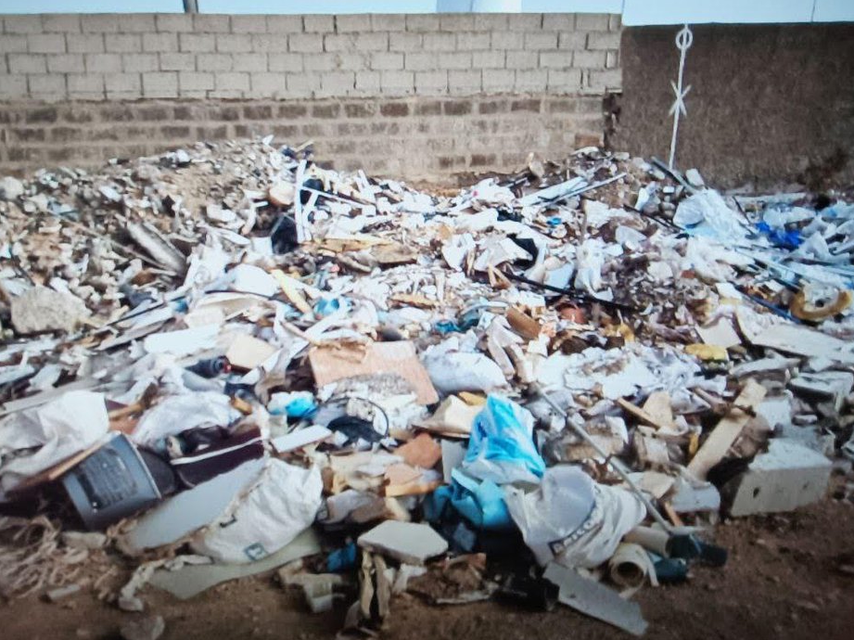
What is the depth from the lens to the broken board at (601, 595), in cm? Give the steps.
Opposite edges: (542, 574), (647, 626)
Physical span parallel to the image plane ≈ 39.7 cm
Span in the image = √((647 - 542)² + (626 - 574)²) = 117 px
Focal length ≈ 600 px
Depth = focal length · physical span / span in the image = 600 · 39.7 / 117 = 203.6 cm
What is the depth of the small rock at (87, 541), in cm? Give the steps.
Opposite edges: (62, 539), (108, 541)
Physical span parallel to the image plane ≈ 17.9 cm
Span in the image = √((108 - 62)² + (541 - 539)²) = 46 px
Depth = focal length · physical span / span in the image = 600 · 17.9 / 46 = 233.5 cm
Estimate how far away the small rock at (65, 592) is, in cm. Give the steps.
Opposite edges: (43, 598), (83, 586)
Physical span parallel to the image plane ≈ 14.7 cm
Span in the image = √((83 - 43)² + (598 - 586)²) = 42 px
Depth = focal length · physical span / span in the image = 600 · 14.7 / 42 = 210.0 cm
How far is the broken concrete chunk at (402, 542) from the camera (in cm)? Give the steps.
Opposite edges: (358, 537), (448, 548)
Physical span parallel to the image plane ≈ 33.9 cm
Span in the image = √((448 - 358)² + (548 - 537)²) = 91 px
Depth = focal length · physical span / span in the image = 600 · 33.9 / 91 = 223.5 cm
